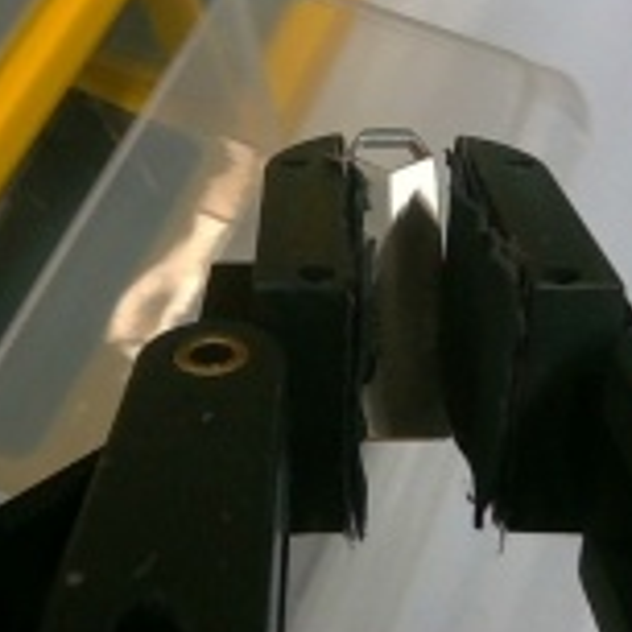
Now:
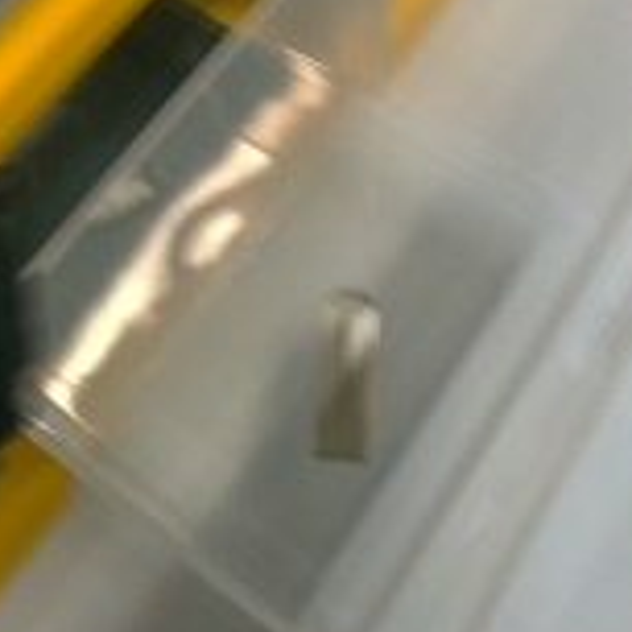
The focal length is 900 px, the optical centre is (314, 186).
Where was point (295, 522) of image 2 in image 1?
hidden
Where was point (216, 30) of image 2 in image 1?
[126, 118]
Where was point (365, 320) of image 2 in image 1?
hidden
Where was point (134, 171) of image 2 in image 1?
[52, 288]
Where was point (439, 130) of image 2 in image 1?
hidden
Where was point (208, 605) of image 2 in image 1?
out of view
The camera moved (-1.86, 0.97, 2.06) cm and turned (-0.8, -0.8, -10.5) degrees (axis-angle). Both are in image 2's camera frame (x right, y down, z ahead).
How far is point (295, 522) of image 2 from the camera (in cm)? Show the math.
Same point in image 1: hidden, so can't triangulate
Estimated depth ≈ 21.1 cm
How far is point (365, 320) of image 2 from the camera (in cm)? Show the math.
Same point in image 1: hidden, so can't triangulate
Estimated depth ≈ 19.7 cm
